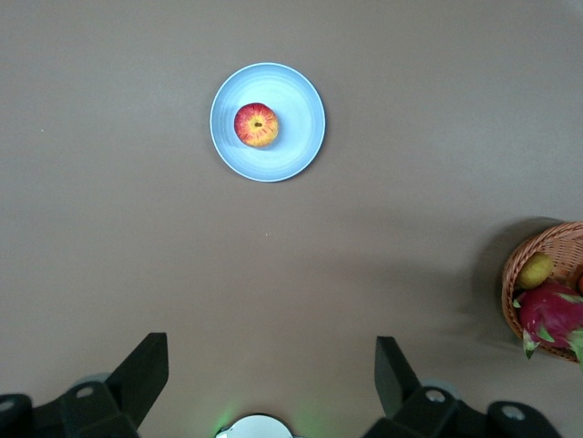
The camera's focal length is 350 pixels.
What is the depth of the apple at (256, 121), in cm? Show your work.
Actual size ≈ 7.1 cm
Edges: (256, 102), (256, 147)
Size in pixels = 147 - 102 = 45 px
Depth = focal length · actual size / size in pixels = 350 · 7.1 / 45 = 55.2 cm
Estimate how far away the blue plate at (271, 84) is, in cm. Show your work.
Actual size ≈ 20.0 cm
Edges: (267, 63), (267, 182)
Size in pixels = 182 - 63 = 119 px
Depth = focal length · actual size / size in pixels = 350 · 20.0 / 119 = 58.8 cm
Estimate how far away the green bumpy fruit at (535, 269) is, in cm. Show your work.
Actual size ≈ 7.1 cm
Edges: (519, 286), (549, 256)
Size in pixels = √((549 - 519)² + (286 - 256)²) = 42 px
Depth = focal length · actual size / size in pixels = 350 · 7.1 / 42 = 59.2 cm
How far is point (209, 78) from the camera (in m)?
0.618
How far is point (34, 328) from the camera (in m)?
0.718
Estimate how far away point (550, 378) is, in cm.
71.1
